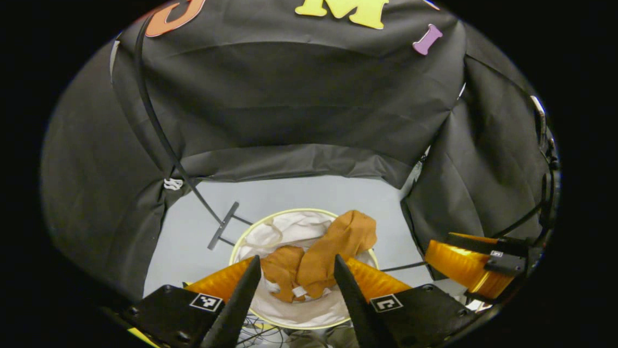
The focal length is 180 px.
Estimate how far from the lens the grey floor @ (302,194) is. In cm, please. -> 102.2 cm or so.
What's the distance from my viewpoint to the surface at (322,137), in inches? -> Estimated at 31.2 in.
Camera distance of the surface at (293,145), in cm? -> The surface at (293,145) sits about 85.1 cm away.
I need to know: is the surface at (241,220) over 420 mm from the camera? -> yep
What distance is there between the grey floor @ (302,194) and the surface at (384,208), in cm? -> Somewhere around 52.3 cm.
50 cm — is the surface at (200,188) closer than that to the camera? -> nope
